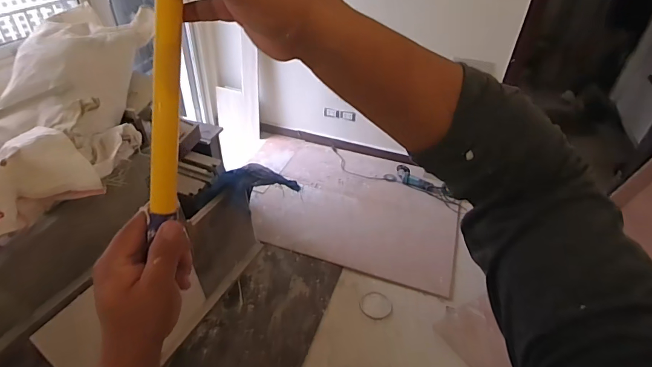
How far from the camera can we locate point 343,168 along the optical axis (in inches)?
98.73

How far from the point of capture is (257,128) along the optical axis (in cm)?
273.3

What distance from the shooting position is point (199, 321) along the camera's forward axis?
64.58 inches

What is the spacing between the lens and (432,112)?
0.29 meters

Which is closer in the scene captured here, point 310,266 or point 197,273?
point 197,273

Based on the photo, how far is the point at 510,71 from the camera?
2050mm

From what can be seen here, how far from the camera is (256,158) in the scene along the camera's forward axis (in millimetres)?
2633

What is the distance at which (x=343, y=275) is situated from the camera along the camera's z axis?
1.85m

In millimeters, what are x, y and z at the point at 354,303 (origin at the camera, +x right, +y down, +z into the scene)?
(131, 558, 1747)

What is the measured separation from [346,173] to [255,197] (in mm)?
618

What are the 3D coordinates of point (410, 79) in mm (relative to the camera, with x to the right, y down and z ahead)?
(65, -79, 284)

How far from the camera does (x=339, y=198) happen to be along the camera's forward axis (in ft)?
7.37

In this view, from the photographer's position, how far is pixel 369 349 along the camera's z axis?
5.384 feet

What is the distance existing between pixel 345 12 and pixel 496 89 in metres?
0.13

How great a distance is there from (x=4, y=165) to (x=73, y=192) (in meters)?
0.18

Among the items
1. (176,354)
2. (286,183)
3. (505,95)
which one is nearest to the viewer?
(505,95)

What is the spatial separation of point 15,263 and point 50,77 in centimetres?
65.1

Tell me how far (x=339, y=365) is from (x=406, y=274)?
0.63 metres

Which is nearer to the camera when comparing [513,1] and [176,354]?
[176,354]

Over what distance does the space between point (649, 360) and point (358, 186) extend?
7.105 ft

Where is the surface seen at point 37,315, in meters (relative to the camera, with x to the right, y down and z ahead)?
(-0.785, 0.359, 1.015)

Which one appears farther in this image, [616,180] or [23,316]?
[616,180]

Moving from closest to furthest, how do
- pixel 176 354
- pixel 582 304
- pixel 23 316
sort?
pixel 582 304, pixel 23 316, pixel 176 354
